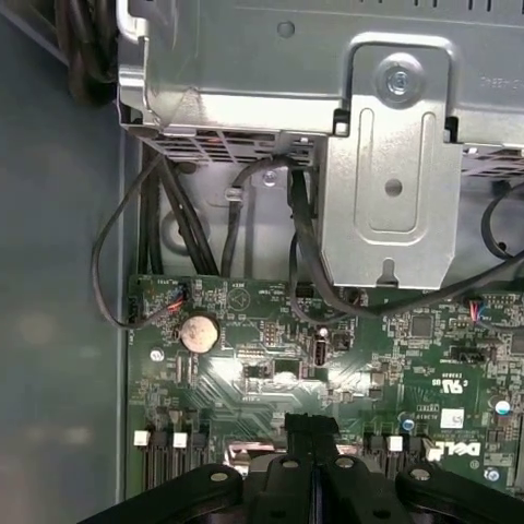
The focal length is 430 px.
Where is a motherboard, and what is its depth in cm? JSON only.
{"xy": [420, 384], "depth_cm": 24.7}
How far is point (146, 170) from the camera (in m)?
0.215
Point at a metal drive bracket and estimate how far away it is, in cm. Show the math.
Location: (391, 180)
Edge pixels: (384, 283), (398, 46)
Apparent size = √((398 − 384)² + (283 − 46)²) = 237 px
Physical size ≈ 8.3 cm
Depth = focal length × physical size / apparent size = 430 × 8.3 / 237 = 15.1 cm
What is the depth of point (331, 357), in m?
0.244
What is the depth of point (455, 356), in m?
0.245
